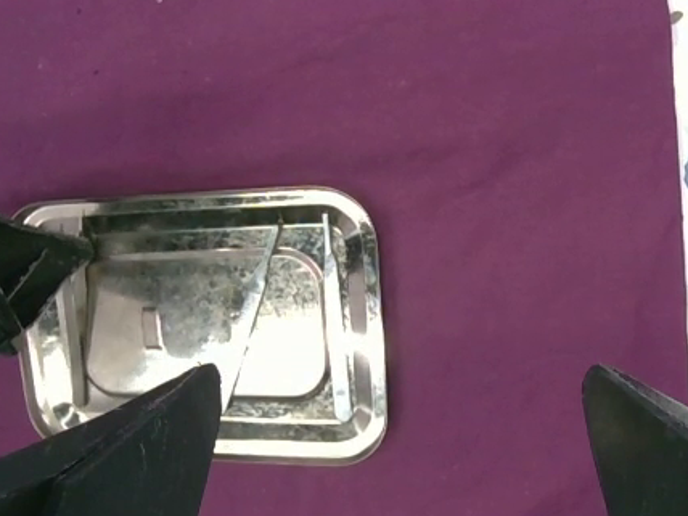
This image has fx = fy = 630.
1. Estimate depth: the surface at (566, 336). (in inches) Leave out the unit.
13.3
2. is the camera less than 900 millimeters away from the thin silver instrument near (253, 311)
yes
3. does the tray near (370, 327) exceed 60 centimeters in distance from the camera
no
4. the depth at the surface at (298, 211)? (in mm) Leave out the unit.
371
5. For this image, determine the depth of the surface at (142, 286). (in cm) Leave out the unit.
40.8
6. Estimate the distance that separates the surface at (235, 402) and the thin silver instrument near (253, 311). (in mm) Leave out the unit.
61
